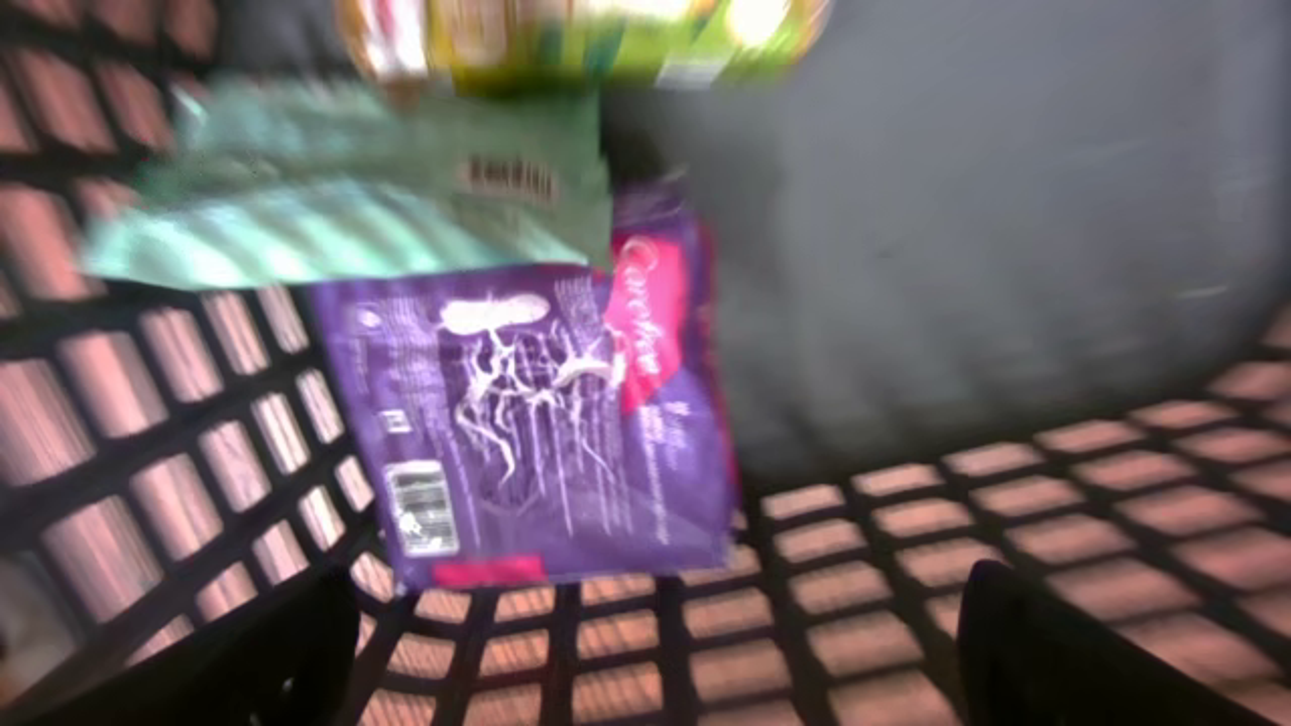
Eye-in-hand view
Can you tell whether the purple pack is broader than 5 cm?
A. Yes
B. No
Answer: A
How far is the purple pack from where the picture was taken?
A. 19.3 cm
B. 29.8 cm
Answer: A
